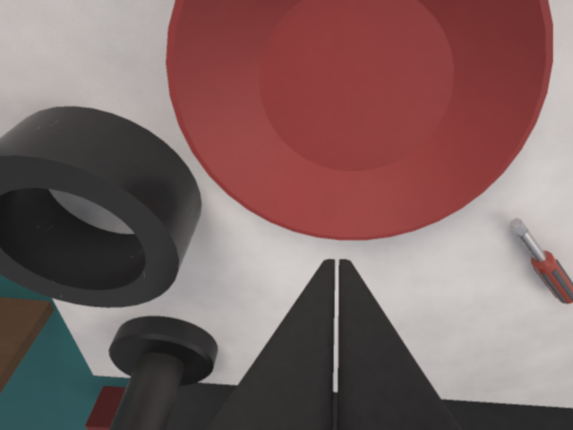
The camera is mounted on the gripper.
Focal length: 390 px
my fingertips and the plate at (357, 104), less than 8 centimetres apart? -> No.
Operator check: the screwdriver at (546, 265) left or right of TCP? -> Right.
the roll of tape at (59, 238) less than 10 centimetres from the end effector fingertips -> No.
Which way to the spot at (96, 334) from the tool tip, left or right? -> Left.
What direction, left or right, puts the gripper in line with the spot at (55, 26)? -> Left.
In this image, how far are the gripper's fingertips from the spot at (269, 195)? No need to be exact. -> 13 centimetres.
